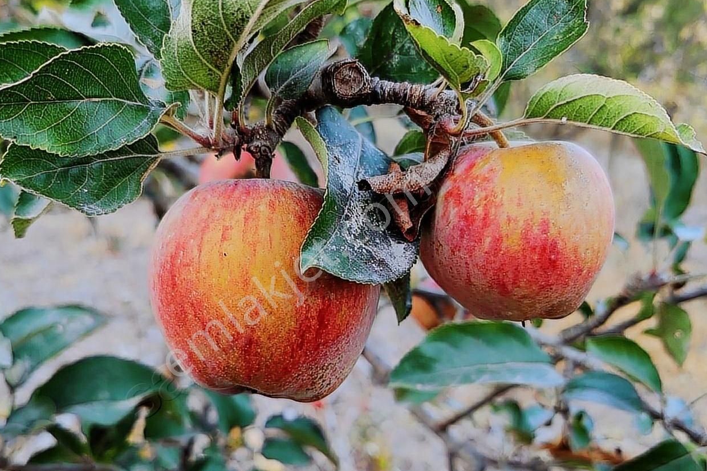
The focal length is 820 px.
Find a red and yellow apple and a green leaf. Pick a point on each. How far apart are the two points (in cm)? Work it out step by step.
Red and yellow apple: at (254, 292), depth ~ 27.5 cm
Green leaf: at (68, 103), depth ~ 26.6 cm
Offset across the image ~ 8.5 cm
Depth offset = 27.5 - 26.6 = 0.9 cm
Straight-line distance = sqrt(offset across the image**2 + depth offset**2) = sqrt(8.5**2 + 0.9**2) = 8.5 cm
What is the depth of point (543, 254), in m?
0.272
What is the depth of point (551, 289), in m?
0.277
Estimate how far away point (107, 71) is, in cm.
26.4
